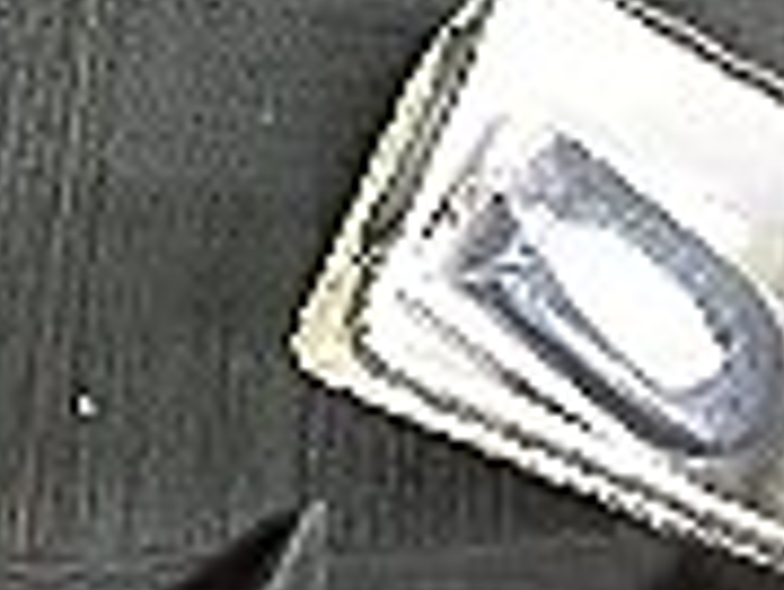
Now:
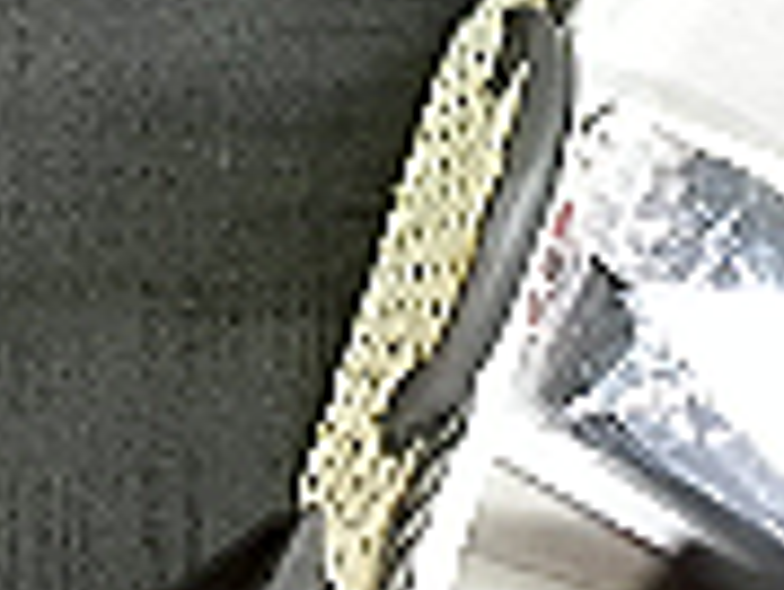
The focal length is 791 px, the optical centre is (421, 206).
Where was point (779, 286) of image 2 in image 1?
[604, 219]
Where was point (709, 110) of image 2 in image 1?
[586, 122]
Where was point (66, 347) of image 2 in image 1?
[156, 224]
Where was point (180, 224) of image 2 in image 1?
[236, 156]
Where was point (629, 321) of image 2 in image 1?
[509, 227]
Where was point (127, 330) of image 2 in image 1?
[195, 217]
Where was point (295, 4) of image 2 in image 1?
[319, 29]
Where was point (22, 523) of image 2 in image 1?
[118, 324]
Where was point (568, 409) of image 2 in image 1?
[465, 273]
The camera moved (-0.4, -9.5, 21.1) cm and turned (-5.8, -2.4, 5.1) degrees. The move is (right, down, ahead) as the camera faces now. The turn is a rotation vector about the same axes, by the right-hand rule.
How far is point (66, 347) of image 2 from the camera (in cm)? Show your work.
In image 1: (156, 224)
Lens distortion: small
Without the rotation = (156, 224) rotated by (5.8, 2.4, -5.1) degrees = (191, 166)
Parallax in y = 166 - 347 = -181 px
Pixels from centre = 166 - 206 = -40 px
Depth = (focal length × move down - pixels from centre × move ahead) / parallax = (791 × (-9.5) - (-40) × 21.1) / (-181) = (-7514.5 - (-844)) / (-181) = -6670.5 / (-181) = 36.9 cm
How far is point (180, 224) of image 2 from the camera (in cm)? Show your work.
In image 1: (236, 156)
Lens distortion: small
Without the rotation = (236, 156) rotated by (5.8, 2.4, -5.1) degrees = (262, 91)
Parallax in y = 91 - 224 = -133 px
Pixels from centre = 91 - 206 = -115 px
Depth = (focal length × move down - pixels from centre × move ahead) / parallax = (791 × (-9.5) - (-115) × 21.1) / (-133) = (-7514.5 - (-2426.5)) / (-133) = -5088 / (-133) = 38.3 cm
